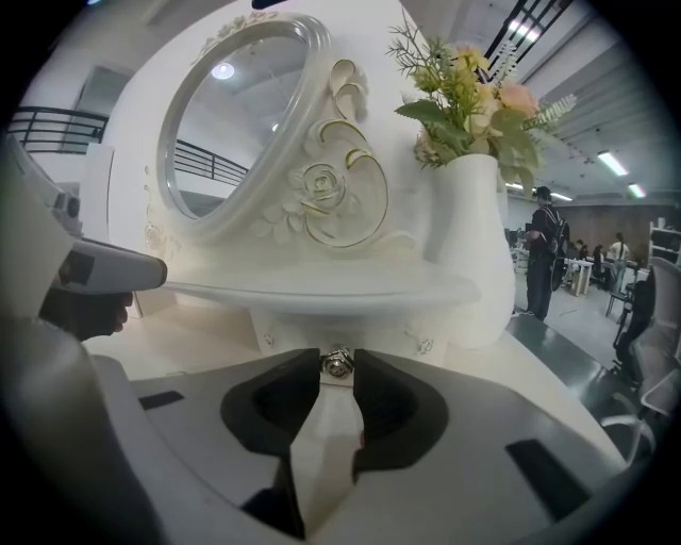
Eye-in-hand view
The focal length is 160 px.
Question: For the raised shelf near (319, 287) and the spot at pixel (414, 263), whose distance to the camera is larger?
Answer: the spot at pixel (414, 263)

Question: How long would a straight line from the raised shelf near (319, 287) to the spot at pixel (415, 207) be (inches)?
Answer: 7.9 inches

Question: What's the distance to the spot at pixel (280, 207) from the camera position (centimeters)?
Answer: 21.5 centimeters

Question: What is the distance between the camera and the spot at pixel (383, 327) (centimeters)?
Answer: 10.7 centimeters

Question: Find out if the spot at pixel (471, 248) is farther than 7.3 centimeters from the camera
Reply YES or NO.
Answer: YES

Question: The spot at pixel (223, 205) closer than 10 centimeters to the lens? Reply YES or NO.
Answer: NO

